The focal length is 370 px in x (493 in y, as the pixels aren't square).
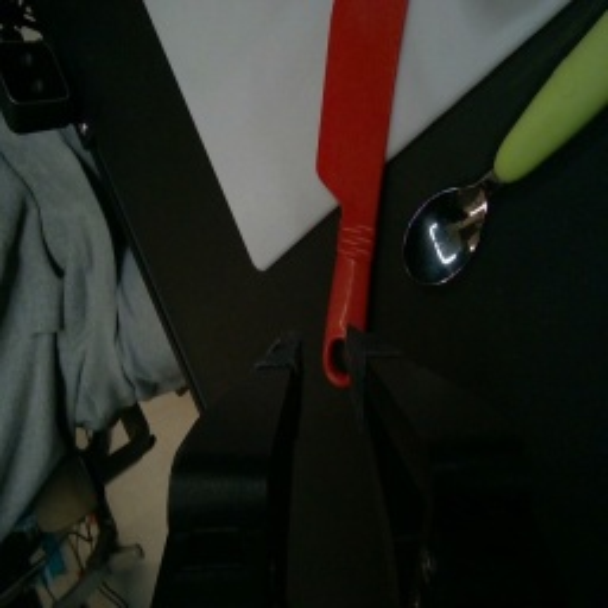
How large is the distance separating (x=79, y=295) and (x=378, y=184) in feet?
1.792

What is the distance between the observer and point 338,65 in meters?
0.201

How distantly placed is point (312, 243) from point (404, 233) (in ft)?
0.194

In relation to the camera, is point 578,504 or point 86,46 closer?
point 578,504

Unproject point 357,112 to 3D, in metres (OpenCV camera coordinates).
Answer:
(0.029, -0.079, 0.202)

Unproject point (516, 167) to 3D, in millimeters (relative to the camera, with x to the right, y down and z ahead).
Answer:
(92, -45, 160)

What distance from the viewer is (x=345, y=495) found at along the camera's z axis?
10.41 inches

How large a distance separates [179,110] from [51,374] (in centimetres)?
46.6

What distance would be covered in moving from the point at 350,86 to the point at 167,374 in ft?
1.871

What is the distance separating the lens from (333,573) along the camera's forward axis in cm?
28.3

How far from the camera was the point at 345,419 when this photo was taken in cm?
25.2

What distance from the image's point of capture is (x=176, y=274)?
0.306 metres

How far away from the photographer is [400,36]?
18.3 cm

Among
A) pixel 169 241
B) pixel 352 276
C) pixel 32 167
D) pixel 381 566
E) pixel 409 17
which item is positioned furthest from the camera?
pixel 32 167

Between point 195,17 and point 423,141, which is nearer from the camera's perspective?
point 423,141

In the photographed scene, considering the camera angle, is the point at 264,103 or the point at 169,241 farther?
the point at 169,241

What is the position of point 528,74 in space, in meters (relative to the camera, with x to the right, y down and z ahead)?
(0.101, -0.078, 0.166)

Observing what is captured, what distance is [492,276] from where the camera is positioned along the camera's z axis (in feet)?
0.624

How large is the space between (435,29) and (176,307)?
0.788 ft

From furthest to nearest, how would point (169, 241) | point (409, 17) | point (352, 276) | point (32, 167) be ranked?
point (32, 167), point (169, 241), point (352, 276), point (409, 17)

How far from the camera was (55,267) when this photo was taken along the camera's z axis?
57.6 cm

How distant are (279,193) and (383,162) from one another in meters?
0.070

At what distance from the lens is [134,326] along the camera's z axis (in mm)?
605
